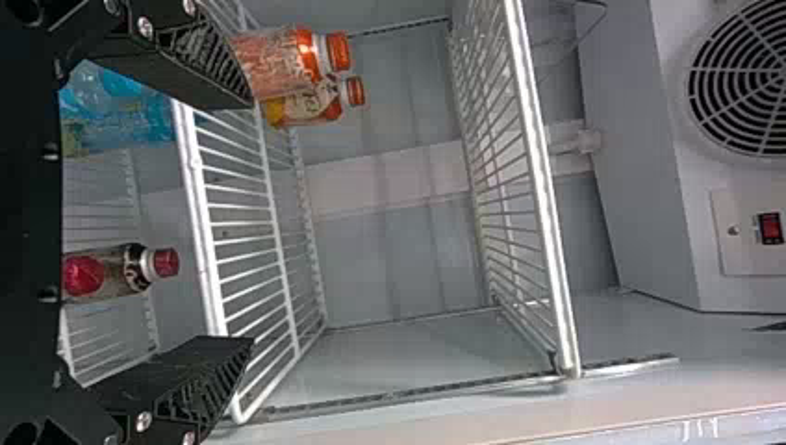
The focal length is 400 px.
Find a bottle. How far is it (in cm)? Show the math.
Position in the image: (114, 273)
Endpoints: (116, 247), (124, 295)
Size in pixels = √((124 - 116)² + (295 - 247)²) = 49 px
Physical size ≈ 6.0 cm
Depth = focal length · physical size / size in pixels = 400 · 6.0 / 49 = 49.0 cm
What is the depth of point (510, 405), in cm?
31.9
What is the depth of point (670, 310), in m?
0.48
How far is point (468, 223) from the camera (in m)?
0.67
